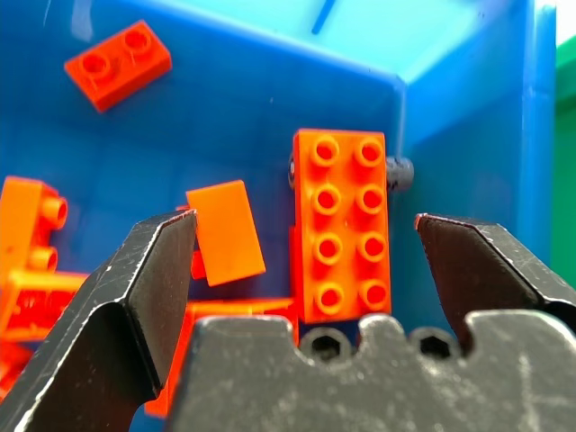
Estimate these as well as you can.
Q1. How wide is the eight-stud battery at (343, 234), so I know how far to open the claw (cm)? Just the number.
A1. 3.4

Q2. How much length does the eight-stud battery at (343, 234) have (cm)? Just the number.
A2. 6.8

Q3. Please report the distance between the lens and the eight-stud battery at (343, 234). Measure in cm. Just the number.
A3. 12.6

